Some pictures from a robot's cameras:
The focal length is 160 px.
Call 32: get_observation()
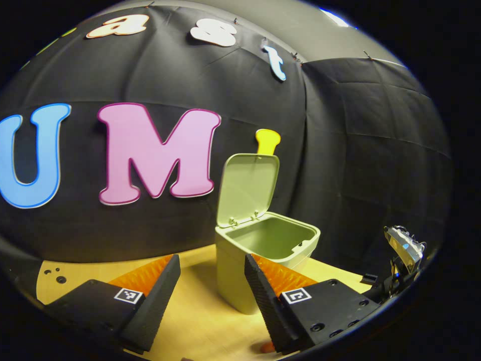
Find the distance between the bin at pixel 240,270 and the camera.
10.6 inches
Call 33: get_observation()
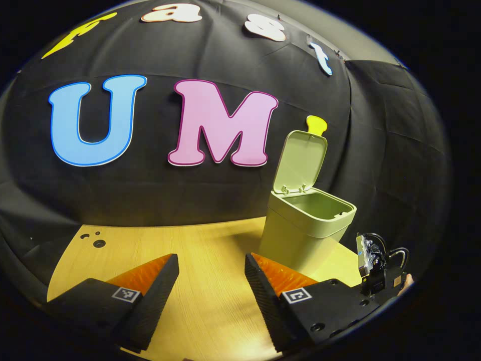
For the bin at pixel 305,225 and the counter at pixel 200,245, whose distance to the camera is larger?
The counter
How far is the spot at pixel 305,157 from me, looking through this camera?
17.1 inches
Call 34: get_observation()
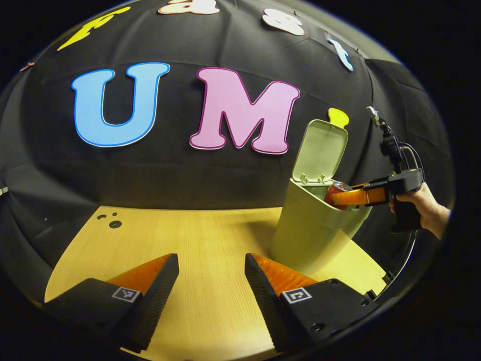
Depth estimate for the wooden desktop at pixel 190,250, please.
16.3 inches
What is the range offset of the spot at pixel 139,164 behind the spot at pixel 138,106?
4.3 inches
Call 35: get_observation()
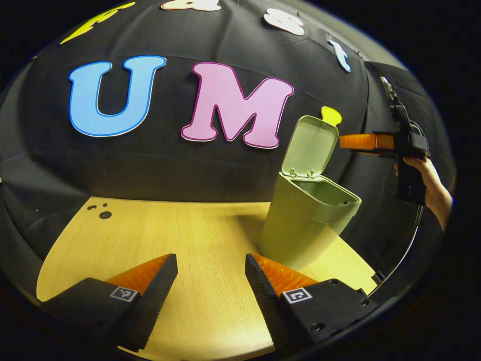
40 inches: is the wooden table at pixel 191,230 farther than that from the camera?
No
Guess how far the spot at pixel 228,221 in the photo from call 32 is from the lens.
14.6 inches
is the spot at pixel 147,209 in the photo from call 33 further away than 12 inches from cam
Yes
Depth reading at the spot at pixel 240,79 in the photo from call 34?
15.4 inches
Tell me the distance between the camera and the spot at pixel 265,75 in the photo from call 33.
17.2 inches
